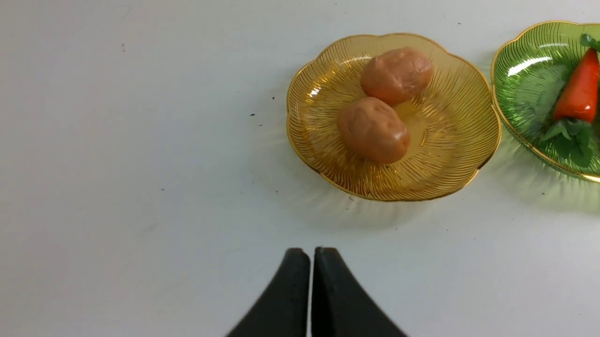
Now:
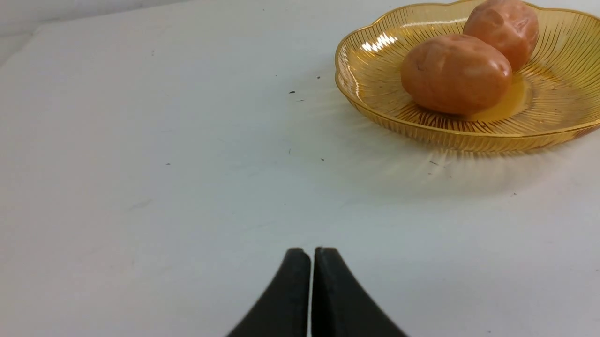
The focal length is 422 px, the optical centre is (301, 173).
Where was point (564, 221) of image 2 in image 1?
[421, 252]
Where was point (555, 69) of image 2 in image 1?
[448, 110]
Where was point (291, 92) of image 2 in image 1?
[252, 115]
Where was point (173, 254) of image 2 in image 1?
[179, 273]
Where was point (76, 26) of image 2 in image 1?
out of view
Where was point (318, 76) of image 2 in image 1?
[272, 96]
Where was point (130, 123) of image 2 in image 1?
[121, 142]
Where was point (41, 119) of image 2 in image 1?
[40, 131]
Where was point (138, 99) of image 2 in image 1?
[121, 112]
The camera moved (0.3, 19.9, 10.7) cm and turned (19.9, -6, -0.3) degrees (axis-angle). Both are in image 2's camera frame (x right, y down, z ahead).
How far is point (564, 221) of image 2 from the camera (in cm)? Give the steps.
In image 1: (421, 252)
Lens distortion: small
Corrected for the turn = (421, 252) rotated by (-19.9, 6, 0.3) degrees = (491, 430)
Shift in y = 430 - 221 = 209 px
Pixels from centre = 430 - 173 = 257 px
Depth = (focal length × move down - pixels from centre × move ahead) / shift = (422 × 19.9 - 257 × 10.7) / 209 = (8397.8 - 2749.9) / 209 = 5647.9 / 209 = 27.0 cm
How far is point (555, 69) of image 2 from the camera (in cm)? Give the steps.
In image 1: (448, 110)
Lens distortion: small
Corrected for the turn = (448, 110) rotated by (-19.9, 6, 0.3) degrees = (502, 260)
Shift in y = 260 - 69 = 191 px
Pixels from centre = 260 - 173 = 87 px
Depth = (focal length × move down - pixels from centre × move ahead) / shift = (422 × 19.9 - 87 × 10.7) / 191 = (8397.8 - 930.9) / 191 = 7466.9 / 191 = 39.1 cm
